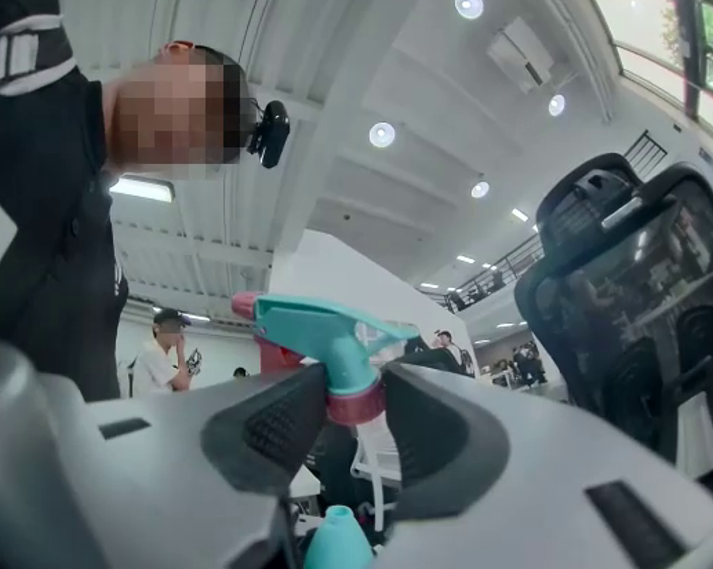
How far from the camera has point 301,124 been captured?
4.265 ft

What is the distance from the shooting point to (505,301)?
185.95 inches

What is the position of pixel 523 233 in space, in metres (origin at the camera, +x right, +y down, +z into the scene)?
(4.312, -1.219, 4.422)

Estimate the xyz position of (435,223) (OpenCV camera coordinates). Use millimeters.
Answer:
(2199, -1662, 5428)

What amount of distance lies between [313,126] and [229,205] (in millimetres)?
1300

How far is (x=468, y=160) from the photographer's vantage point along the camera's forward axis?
13.143ft

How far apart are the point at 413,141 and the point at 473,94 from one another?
1564 millimetres

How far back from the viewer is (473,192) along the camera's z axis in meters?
4.521

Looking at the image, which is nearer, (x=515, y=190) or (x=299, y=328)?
(x=299, y=328)

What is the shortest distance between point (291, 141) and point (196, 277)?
289.1 centimetres

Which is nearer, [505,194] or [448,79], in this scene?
[448,79]

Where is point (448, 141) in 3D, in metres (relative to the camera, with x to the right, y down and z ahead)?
(1.984, -3.003, 3.595)

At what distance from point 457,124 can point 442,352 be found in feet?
15.477

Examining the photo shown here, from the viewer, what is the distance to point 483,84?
250.1 centimetres

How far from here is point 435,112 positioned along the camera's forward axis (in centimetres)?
304.9

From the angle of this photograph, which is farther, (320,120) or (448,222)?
(448,222)

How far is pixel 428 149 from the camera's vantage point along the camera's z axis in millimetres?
3697

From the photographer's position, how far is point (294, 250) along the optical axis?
2.250 meters

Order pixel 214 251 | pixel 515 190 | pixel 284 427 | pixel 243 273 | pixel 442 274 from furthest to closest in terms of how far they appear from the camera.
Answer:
pixel 442 274
pixel 515 190
pixel 243 273
pixel 214 251
pixel 284 427

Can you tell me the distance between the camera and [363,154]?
370.1 cm

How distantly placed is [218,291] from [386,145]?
421.4 cm

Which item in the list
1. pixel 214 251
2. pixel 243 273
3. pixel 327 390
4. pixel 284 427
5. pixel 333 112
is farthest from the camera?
pixel 243 273

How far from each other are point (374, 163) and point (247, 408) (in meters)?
4.611
